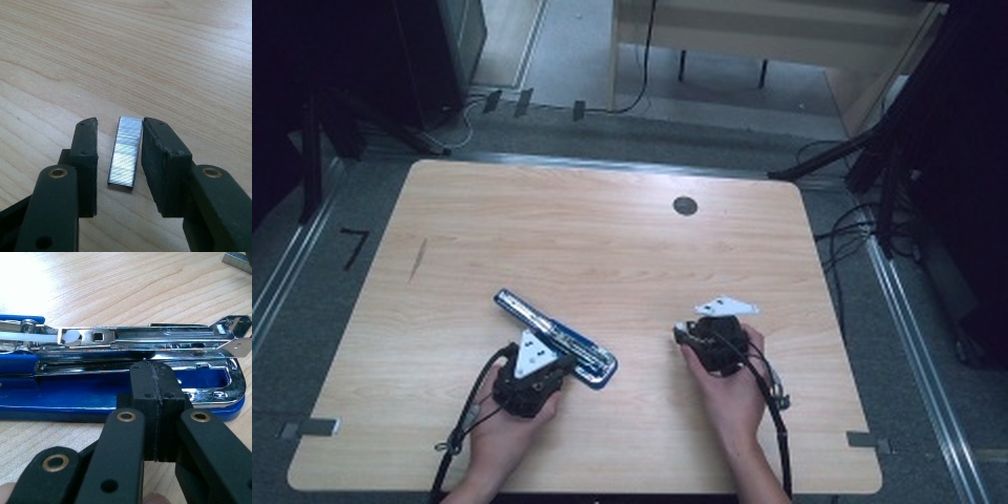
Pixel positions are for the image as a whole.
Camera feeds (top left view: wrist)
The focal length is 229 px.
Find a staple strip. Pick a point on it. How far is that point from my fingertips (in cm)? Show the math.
Where the fingertips would meet: pixel (120, 139), depth ~ 11.2 cm
Staple strip: pixel (127, 152), depth ~ 11.2 cm
Forward = object depth - fingertip depth = 11.2 - 11.2 = 0.0 cm
Right of the fingertips ~ 0.3 cm
Down from the fingertips ~ 0.7 cm
Straight-line distance = sqrt(forward**2 + right**2 + down**2) = sqrt(0.0**2 + 0.3**2 + 0.7**2) = 0.8 cm
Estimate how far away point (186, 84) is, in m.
0.138
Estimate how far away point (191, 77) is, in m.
0.140
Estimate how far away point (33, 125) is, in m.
0.131
